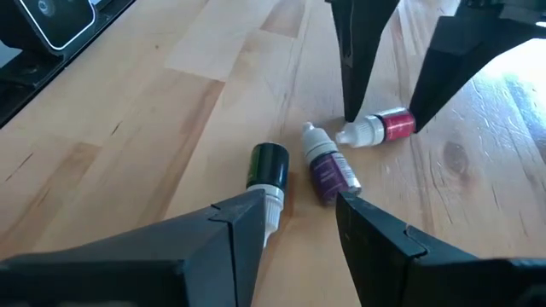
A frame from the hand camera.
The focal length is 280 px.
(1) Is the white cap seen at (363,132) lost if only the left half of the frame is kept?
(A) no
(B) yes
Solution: B
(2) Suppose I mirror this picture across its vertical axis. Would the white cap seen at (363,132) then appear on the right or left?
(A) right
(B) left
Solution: B
